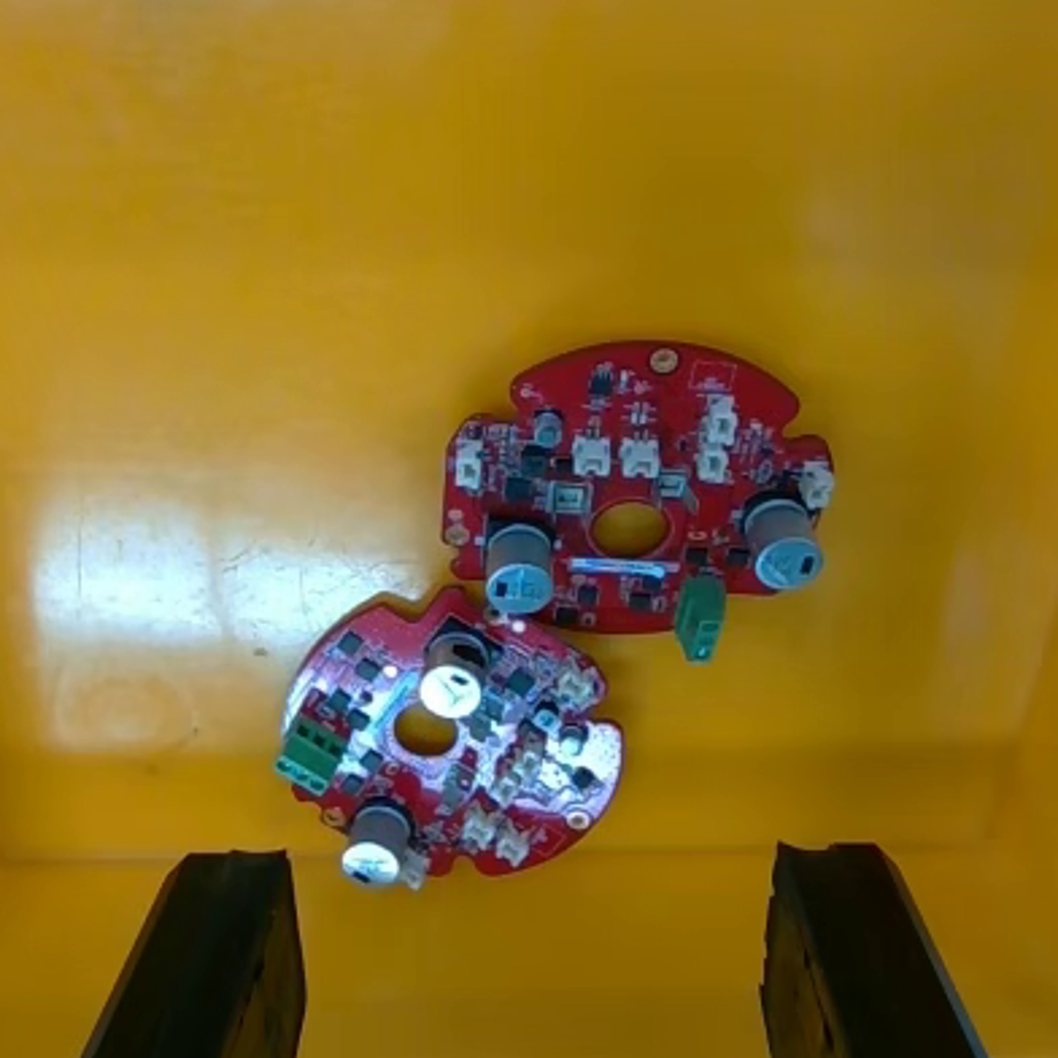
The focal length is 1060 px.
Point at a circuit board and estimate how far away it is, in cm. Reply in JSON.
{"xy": [527, 770], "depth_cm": 28.6}
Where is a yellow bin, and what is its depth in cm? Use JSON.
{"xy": [276, 39], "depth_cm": 21.2}
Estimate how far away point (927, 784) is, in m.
0.31
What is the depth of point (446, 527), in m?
0.26
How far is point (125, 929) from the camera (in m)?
0.29
